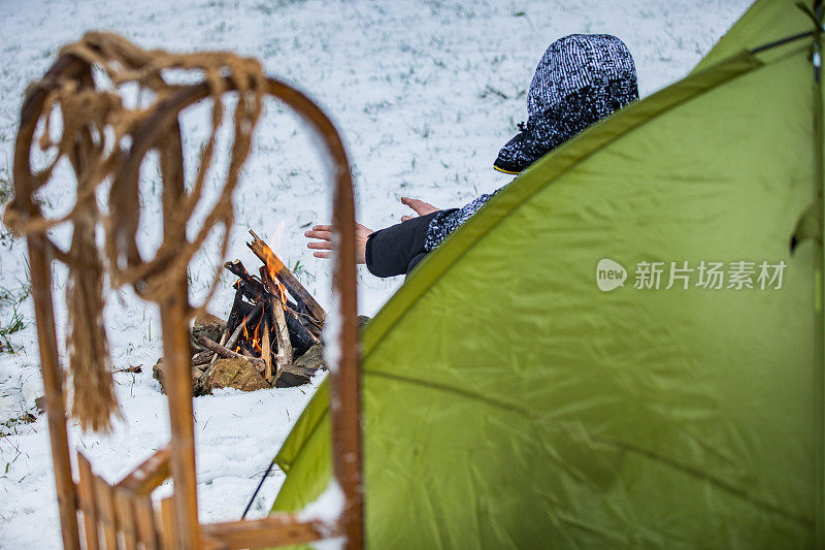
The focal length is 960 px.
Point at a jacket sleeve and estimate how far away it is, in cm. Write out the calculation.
Position in the image: (397, 247)
Opposite edges: (369, 270), (440, 211)
Size in pixels = √((440 - 369)² + (270 - 211)²) = 92 px
Real size ≈ 20.5 cm
Distance from the camera = focal length · real size / size in pixels = 960 · 20.5 / 92 = 213.9 cm
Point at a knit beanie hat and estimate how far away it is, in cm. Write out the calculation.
Position in the image: (570, 95)
Opposite edges: (499, 170), (621, 40)
Size in pixels = √((621 - 499)² + (170 - 40)²) = 178 px
Real size ≈ 37.0 cm
Distance from the camera = focal length · real size / size in pixels = 960 · 37.0 / 178 = 199.6 cm
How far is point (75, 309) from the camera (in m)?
1.215
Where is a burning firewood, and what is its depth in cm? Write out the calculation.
Position in the image: (267, 320)
Opposite edges: (261, 375), (274, 253)
Size in pixels = √((274 - 261)² + (375 - 253)²) = 123 px
Real size ≈ 33.4 cm
Distance from the camera = focal length · real size / size in pixels = 960 · 33.4 / 123 = 260.7 cm
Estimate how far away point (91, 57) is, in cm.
116.7
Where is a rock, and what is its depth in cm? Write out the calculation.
Position in the image: (233, 377)
Opposite edges: (204, 377), (262, 377)
Size in pixels = 262 - 204 = 58 px
Real size ≈ 15.0 cm
Distance from the camera = focal length · real size / size in pixels = 960 · 15.0 / 58 = 248.3 cm
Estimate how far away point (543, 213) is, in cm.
159.9
